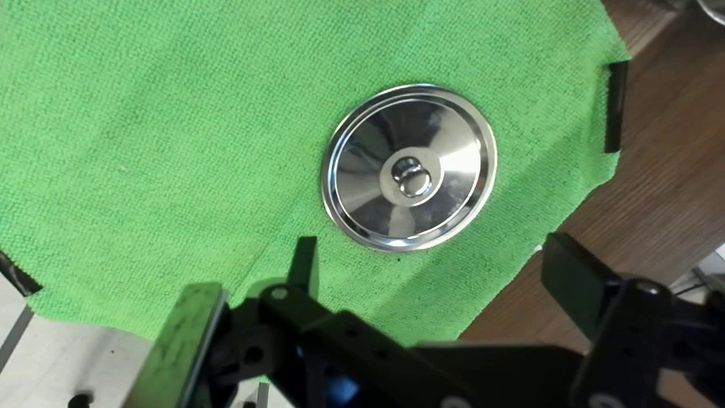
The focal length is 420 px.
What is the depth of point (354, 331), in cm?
9.1
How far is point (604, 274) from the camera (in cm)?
12.7
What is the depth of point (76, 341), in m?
1.14
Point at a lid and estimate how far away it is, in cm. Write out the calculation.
Position in the image: (409, 166)
Edges: (322, 168), (495, 168)
Span in the image = 495 − 322 = 173 px
Actual span ≈ 9.4 cm
Distance = focal length × actual span / span in the image = 420 × 9.4 / 173 = 22.8 cm
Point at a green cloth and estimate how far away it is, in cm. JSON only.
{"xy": [177, 101], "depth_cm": 19.3}
